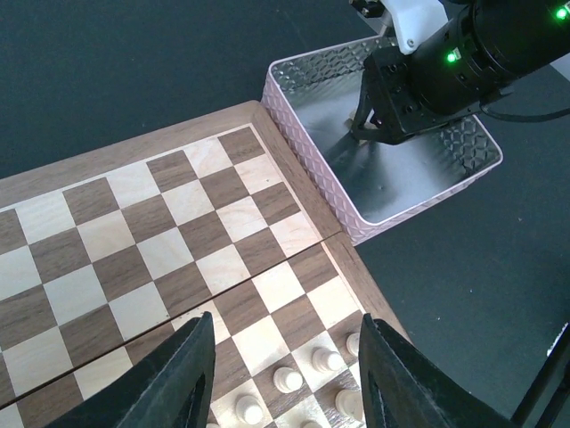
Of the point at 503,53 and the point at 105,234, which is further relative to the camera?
the point at 105,234

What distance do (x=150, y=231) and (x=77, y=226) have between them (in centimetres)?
4.9

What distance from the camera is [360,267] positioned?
10.76 inches

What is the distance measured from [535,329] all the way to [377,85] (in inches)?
10.30

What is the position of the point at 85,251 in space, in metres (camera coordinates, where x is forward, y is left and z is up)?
(0.236, 0.137, -0.024)

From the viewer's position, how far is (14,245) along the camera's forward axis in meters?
0.228

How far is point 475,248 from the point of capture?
333 millimetres

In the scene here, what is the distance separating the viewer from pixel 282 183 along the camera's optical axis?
28.8cm

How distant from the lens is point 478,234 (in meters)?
0.340

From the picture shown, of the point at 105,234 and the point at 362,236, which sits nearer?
the point at 105,234

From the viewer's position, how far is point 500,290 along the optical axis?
0.321 metres

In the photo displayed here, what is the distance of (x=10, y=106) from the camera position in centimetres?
29.0

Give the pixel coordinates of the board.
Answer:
(134, 242)

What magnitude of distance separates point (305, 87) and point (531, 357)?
0.326 metres

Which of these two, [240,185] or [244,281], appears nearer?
[244,281]

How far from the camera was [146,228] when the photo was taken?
251mm

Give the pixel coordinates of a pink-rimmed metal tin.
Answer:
(307, 134)

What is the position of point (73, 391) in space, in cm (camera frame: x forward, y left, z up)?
(20.4, 12.6, -10.4)

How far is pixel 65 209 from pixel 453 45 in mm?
279
